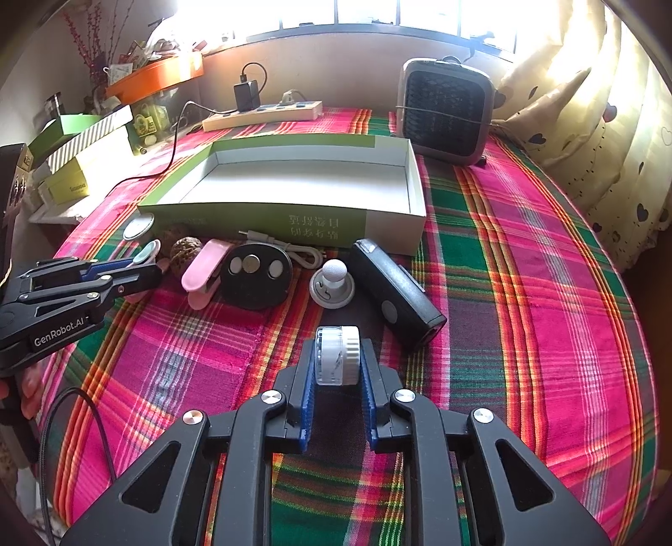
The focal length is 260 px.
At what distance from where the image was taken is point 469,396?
11.3 cm

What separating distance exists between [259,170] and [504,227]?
265mm

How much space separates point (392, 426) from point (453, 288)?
0.116 metres

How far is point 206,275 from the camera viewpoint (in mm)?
143

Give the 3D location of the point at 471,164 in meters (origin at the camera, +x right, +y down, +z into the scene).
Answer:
(0.173, -0.148, 0.268)

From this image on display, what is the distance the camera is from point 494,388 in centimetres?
11.4

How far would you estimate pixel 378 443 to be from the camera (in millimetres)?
65

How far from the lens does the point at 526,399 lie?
0.348 feet

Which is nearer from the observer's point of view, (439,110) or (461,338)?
(461,338)

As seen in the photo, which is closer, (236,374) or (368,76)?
(236,374)

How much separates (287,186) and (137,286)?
16.6 centimetres

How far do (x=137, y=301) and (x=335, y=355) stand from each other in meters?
0.161

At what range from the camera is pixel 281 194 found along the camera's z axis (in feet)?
0.757

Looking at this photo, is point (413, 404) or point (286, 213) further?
point (286, 213)

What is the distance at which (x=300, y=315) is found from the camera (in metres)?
0.150

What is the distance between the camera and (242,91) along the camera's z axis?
15.47 inches

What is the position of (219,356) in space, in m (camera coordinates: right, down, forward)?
(-0.065, 0.042, 0.132)
